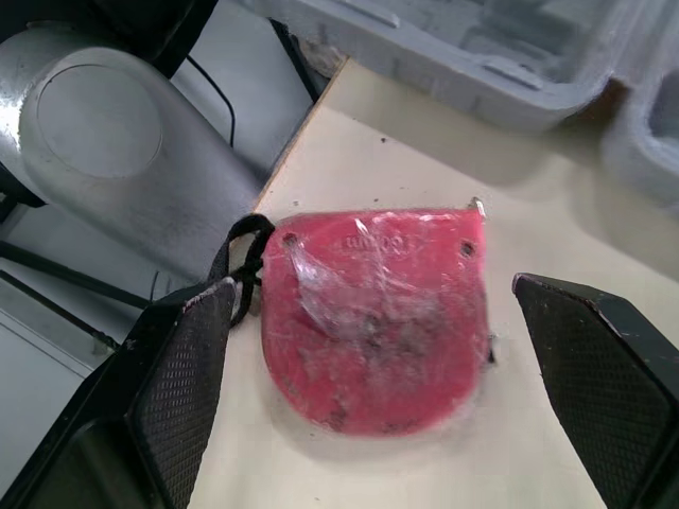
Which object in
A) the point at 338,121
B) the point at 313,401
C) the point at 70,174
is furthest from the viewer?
the point at 70,174

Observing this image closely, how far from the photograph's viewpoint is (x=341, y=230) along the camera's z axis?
4.32 inches

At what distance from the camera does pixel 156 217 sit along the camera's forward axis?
232mm

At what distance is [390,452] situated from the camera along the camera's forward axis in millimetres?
110

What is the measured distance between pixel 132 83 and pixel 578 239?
0.219 metres

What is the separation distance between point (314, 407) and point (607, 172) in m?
0.104

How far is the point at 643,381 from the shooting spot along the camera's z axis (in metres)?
0.060

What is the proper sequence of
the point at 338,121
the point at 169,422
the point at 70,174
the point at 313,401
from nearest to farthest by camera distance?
the point at 169,422, the point at 313,401, the point at 338,121, the point at 70,174

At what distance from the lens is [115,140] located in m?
0.212

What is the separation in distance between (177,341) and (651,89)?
0.444ft

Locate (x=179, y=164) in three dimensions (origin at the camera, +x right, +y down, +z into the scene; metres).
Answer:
(-0.089, -0.051, 0.232)

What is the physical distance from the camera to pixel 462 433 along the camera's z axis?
10.9cm

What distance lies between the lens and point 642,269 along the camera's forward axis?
11.5 cm

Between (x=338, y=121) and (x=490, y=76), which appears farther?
(x=338, y=121)

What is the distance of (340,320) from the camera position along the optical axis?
10.6cm

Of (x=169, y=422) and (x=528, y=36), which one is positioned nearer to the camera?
(x=169, y=422)

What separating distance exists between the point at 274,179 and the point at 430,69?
0.183ft

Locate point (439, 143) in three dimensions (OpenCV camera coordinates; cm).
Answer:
(3.1, -3.5, 12.7)

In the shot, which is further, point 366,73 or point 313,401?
point 366,73

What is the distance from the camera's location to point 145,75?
22.1 centimetres

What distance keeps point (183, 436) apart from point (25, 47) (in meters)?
0.241

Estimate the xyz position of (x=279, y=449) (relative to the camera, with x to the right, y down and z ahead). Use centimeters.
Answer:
(-1.6, 5.2, 11.2)

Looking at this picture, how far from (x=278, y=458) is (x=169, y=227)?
0.166m
